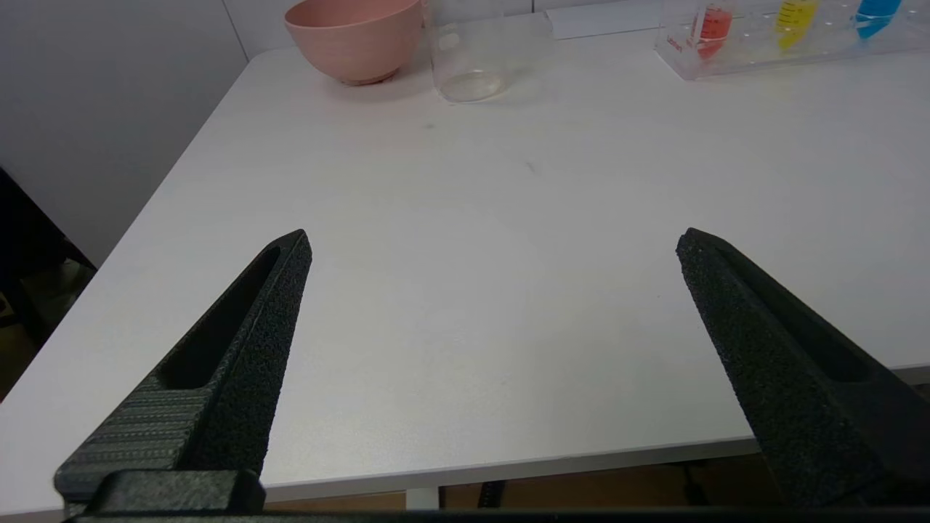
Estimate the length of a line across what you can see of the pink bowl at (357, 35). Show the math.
Actual size ≈ 12.4 cm
Edge pixels: (295, 42), (418, 42)
Size in the image = 418 - 295 = 123 px
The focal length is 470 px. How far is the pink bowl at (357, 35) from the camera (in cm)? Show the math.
Distance = focal length × actual size / size in the image = 470 × 12.4 / 123 = 47.4 cm
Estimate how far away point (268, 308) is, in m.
0.09
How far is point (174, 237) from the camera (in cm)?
35.8
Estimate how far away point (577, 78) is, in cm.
45.0
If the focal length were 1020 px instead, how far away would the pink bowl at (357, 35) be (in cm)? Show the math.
Distance = focal length × actual size / size in the image = 1020 × 12.4 / 123 = 102.8 cm
